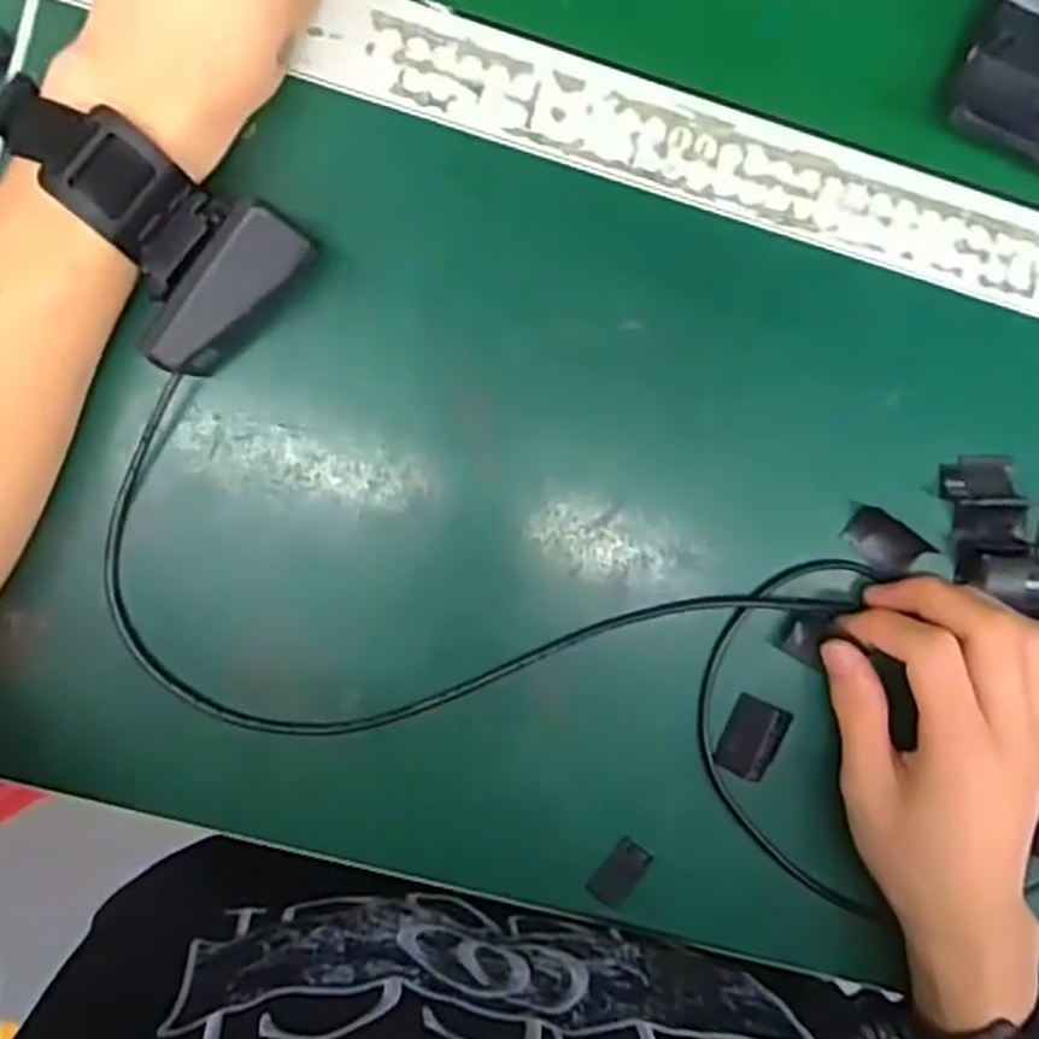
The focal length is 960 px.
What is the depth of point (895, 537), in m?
0.400
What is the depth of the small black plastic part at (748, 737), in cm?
41.1
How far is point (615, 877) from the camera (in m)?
0.410
